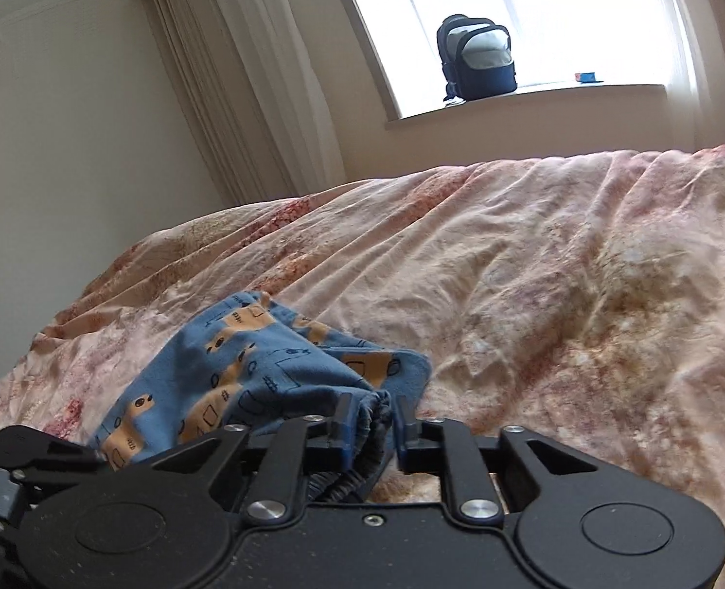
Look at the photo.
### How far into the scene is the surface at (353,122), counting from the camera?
About 1.72 m.

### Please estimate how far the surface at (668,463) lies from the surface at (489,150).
About 1.61 m, straight-line.

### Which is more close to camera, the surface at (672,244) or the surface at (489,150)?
That would be the surface at (672,244).

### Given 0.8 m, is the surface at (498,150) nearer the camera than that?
no

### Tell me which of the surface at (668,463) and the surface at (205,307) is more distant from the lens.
I'd go with the surface at (205,307).

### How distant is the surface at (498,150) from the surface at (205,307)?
1.44 m or so.

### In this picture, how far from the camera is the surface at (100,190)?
Maybe 1.70 m.

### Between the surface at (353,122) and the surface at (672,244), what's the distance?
~1.78 m

